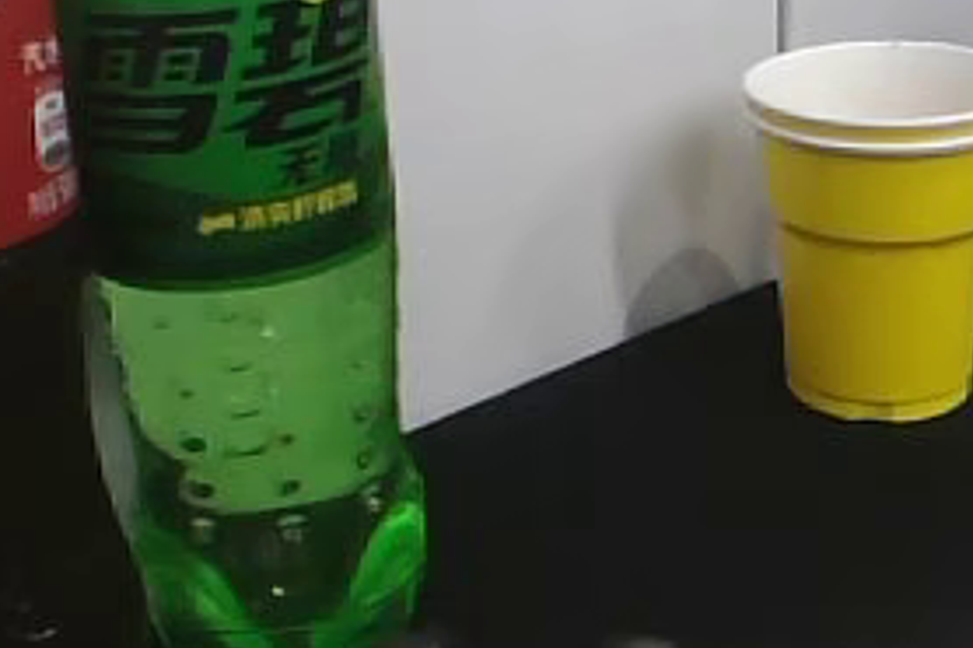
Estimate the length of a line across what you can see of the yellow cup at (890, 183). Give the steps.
Real size ≈ 10.5 cm
Edge pixels: (890, 43), (890, 418)
Size in pixels = 418 - 43 = 375 px
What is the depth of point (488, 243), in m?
0.461
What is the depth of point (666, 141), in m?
0.498
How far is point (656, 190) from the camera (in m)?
0.499
